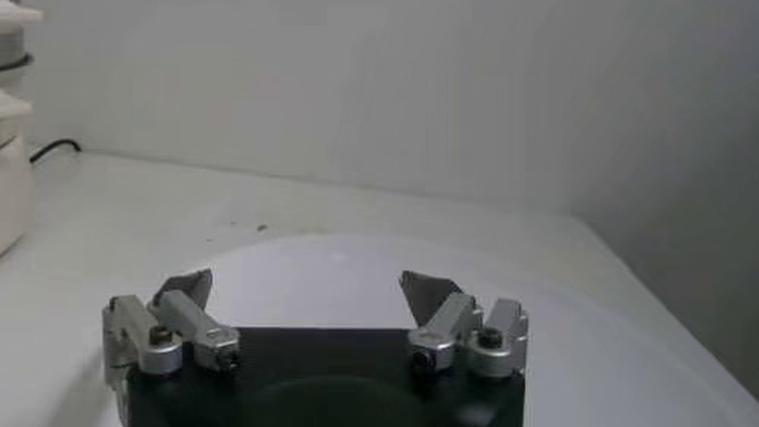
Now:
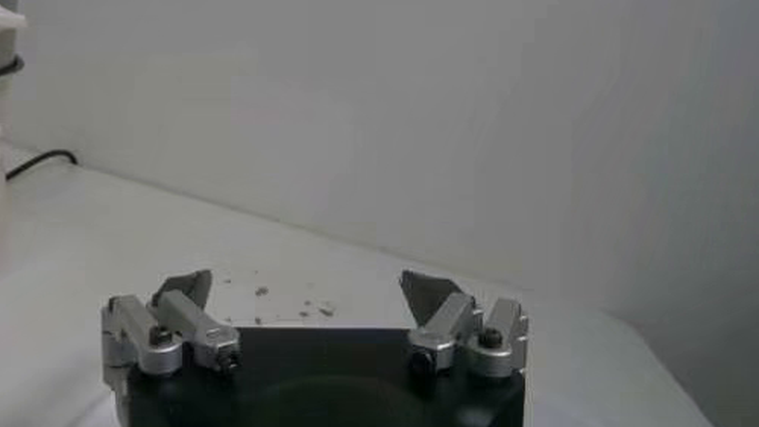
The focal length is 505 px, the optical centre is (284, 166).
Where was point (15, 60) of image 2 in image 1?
[26, 56]
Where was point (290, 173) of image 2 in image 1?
[275, 132]
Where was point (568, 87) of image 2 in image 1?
[505, 22]
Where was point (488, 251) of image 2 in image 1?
[455, 176]
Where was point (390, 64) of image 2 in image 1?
[350, 22]
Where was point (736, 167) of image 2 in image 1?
[653, 74]
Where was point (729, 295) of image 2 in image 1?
[660, 185]
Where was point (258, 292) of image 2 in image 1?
[259, 230]
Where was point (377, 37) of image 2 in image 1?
out of view
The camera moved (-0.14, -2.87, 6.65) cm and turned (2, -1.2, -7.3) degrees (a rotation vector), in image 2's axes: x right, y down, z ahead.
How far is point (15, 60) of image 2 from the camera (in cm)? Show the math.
Same point in image 1: (26, 56)
Lens distortion: small
Corrected for the turn = (26, 56) rotated by (-2, 1.2, 7.3) degrees = (56, 45)
Shift in x = 56 - 15 = 41 px
Pixels from centre = 56 - 284 = -228 px
Depth = (focal length * move right - pixels from centre * move ahead) / shift = (505 * (-0.14) - (-228) * 6.65) / 41 = (-70.7 - (-1516.2)) / 41 = 1445.5 / 41 = 35.3 cm
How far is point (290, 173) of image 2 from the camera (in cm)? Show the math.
Same point in image 1: (275, 132)
Lens distortion: small
Corrected for the turn = (275, 132) rotated by (-2, 1.2, 7.3) degrees = (289, 149)
Shift in y = 149 - 173 = -24 px
Pixels from centre = 149 - 166 = -17 px
Depth = (focal length * move down - pixels from centre * move ahead) / shift = (505 * (-2.87) - (-17) * 6.65) / (-24) = (-1449.35 - (-113.05)) / (-24) = -1336.3 / (-24) = 55.7 cm
